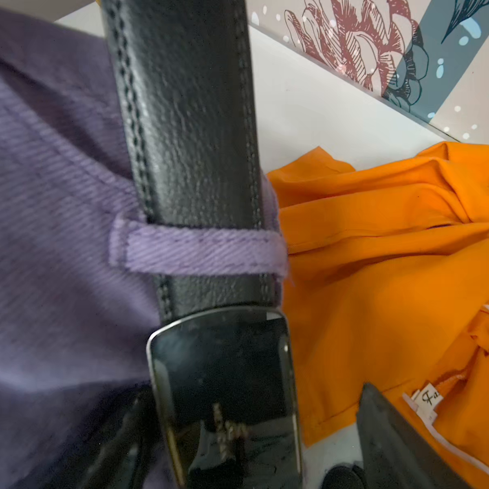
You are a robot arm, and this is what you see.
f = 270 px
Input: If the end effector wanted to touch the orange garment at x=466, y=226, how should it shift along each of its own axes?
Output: 208 mm right, 22 mm down, 190 mm forward
